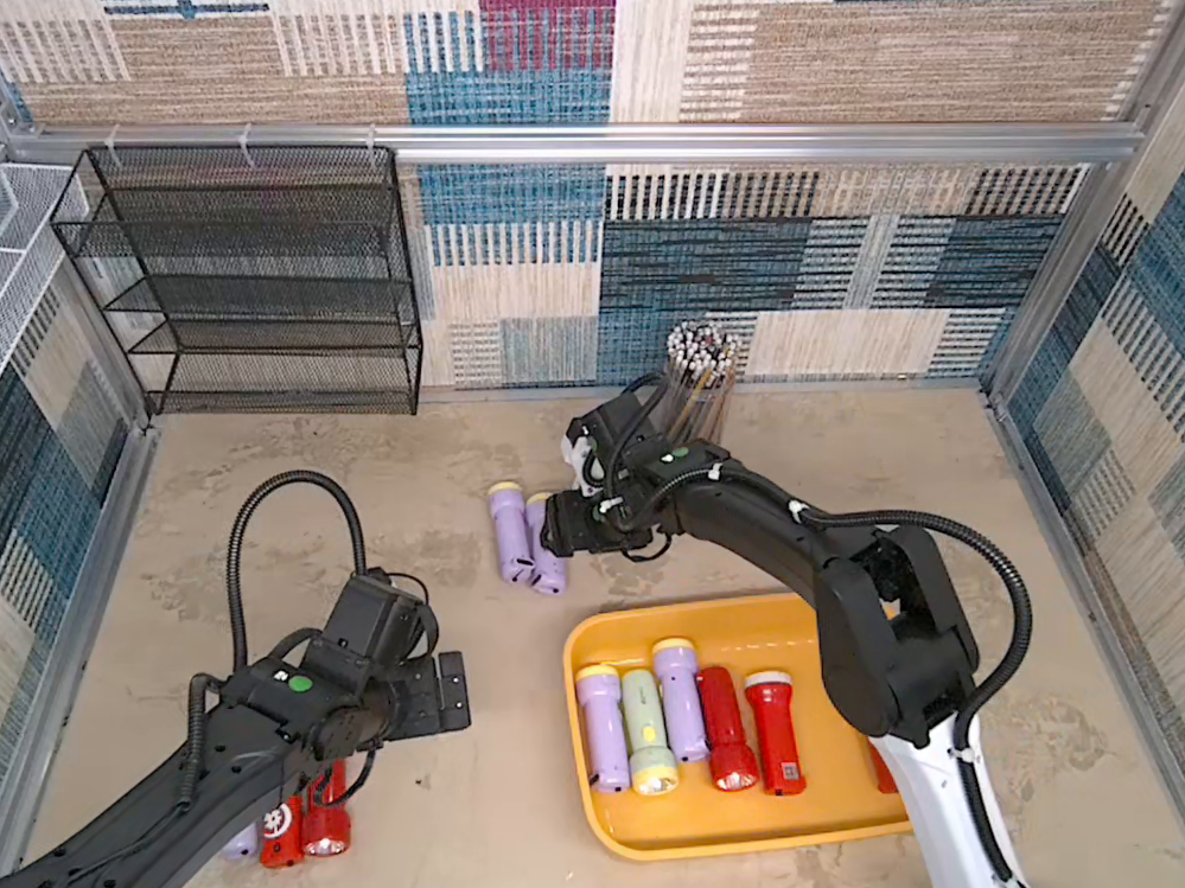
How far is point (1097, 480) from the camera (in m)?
1.07
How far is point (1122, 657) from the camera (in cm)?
102.0
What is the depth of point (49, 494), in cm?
105.4
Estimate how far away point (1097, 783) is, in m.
0.90
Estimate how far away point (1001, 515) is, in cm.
110.8
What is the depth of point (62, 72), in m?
0.91
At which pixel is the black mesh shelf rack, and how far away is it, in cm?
(231, 272), 111.0 cm
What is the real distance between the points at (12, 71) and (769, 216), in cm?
82.4
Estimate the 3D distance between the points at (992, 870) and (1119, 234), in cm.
74.6
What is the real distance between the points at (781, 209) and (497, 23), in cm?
39.4
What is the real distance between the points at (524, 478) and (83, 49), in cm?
65.2
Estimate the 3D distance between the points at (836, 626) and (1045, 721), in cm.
47.2
